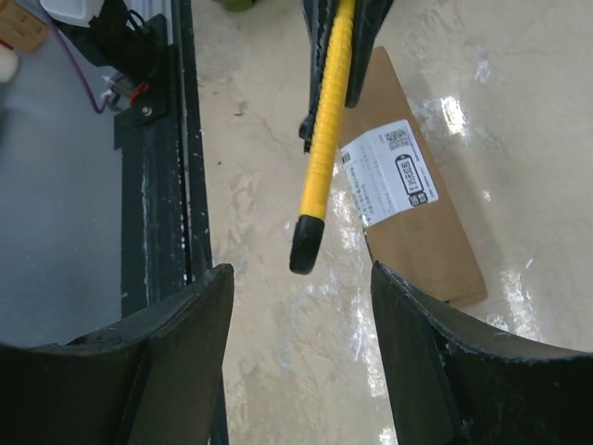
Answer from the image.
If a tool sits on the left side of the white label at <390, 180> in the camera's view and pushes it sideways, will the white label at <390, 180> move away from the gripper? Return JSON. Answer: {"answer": "yes"}
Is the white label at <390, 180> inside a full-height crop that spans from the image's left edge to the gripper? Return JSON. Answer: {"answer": "no"}
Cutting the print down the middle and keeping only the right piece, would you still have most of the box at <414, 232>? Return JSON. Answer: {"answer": "yes"}
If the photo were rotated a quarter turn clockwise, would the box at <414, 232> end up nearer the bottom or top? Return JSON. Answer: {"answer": "bottom"}
